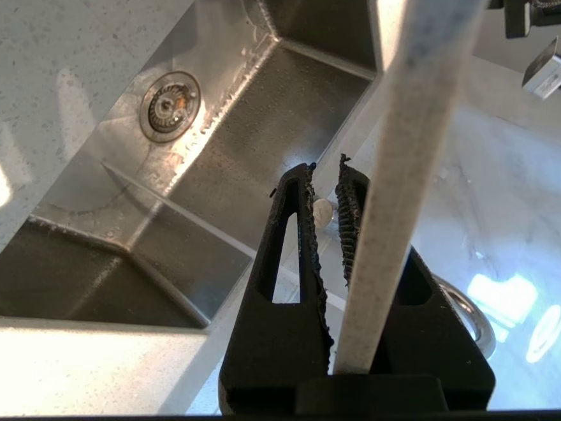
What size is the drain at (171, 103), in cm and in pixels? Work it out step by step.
Physical span ≈ 11.6 cm
Edges: (153, 140), (186, 73)
Span in pixels = √((186 - 153)² + (140 - 73)²) = 75 px
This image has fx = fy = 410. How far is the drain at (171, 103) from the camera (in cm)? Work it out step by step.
Distance from the camera = focal length · physical span / span in pixels = 410 · 11.6 / 75 = 63.4 cm
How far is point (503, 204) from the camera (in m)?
0.699
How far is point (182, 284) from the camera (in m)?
0.659
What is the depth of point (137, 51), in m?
0.283
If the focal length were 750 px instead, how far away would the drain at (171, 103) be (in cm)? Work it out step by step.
Distance from the camera = focal length · physical span / span in pixels = 750 · 11.6 / 75 = 116.0 cm
